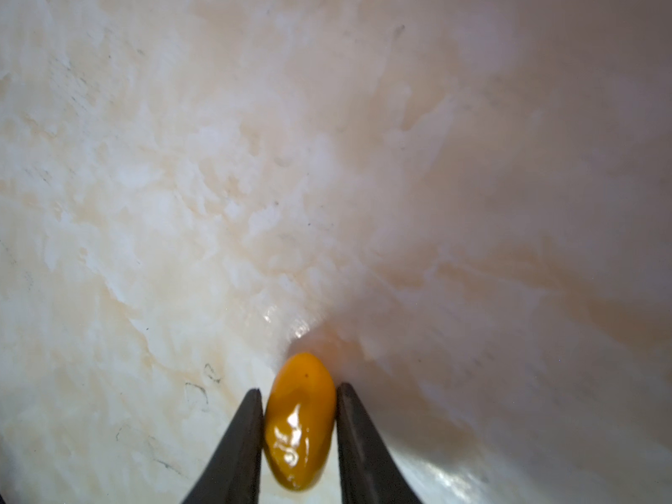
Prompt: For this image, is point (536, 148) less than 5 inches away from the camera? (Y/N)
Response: Y

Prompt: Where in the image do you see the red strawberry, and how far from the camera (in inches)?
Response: I can't tell, because I don't see any red strawberry.

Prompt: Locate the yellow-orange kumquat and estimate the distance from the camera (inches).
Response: (299, 419), 3.3 inches

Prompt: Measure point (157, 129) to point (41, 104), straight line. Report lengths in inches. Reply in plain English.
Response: That's roughly 3.5 inches.

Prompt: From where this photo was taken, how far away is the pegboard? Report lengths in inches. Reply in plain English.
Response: This photo doesn't show any pegboard.

